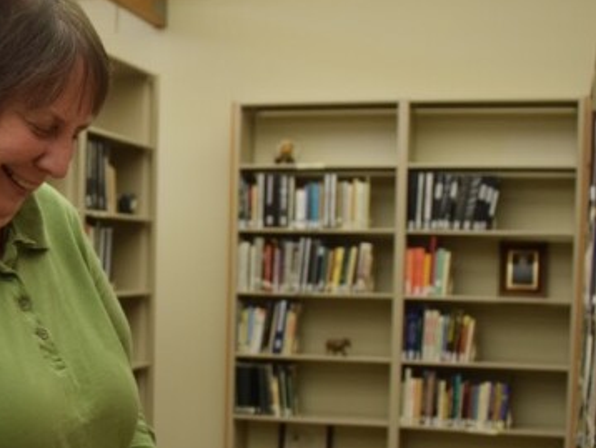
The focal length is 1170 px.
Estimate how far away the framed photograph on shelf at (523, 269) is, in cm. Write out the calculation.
Edges: (524, 243), (524, 295)
Actual span: about 24.4 cm
Span in pixels = 295 - 243 = 52 px
Depth = focal length * actual span / span in pixels = 1170 * 24.4 / 52 = 549.0 cm
